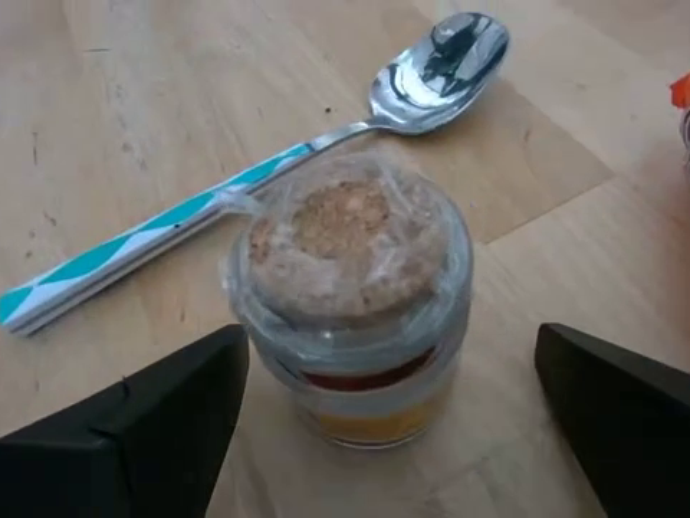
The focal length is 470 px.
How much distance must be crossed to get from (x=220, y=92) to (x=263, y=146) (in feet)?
0.130

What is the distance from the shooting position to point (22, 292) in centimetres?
12.9

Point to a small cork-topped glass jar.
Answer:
[351,294]

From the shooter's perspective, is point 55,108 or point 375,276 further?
point 55,108

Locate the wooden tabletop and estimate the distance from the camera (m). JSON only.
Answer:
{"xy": [99, 130], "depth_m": 0.183}

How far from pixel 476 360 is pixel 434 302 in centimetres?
4.7

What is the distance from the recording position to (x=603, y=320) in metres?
0.115

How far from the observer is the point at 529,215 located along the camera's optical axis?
5.33 inches

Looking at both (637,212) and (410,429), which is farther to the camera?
(637,212)

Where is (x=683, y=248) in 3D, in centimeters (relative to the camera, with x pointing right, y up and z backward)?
(9.1, 0.3, -12.3)

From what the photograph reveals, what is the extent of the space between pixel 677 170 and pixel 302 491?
5.47 inches

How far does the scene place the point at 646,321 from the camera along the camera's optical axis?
0.372 feet

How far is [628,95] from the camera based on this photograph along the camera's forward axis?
15.8 centimetres

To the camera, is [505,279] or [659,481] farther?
[505,279]

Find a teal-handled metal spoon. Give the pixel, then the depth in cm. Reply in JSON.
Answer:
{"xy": [256, 171], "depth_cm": 14.5}

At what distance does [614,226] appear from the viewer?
0.130 meters

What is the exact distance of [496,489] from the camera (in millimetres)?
97

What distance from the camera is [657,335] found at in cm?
11.1

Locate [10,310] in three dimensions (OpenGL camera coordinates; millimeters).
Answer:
(-92, -14, -127)

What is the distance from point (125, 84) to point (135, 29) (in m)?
0.044
